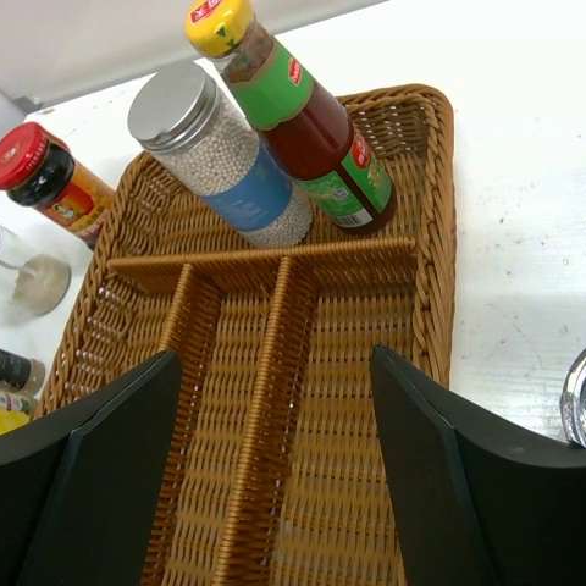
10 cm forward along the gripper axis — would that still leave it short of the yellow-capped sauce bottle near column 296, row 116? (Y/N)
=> Y
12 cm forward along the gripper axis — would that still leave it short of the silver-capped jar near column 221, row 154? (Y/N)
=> Y
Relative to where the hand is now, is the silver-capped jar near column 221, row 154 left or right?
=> left
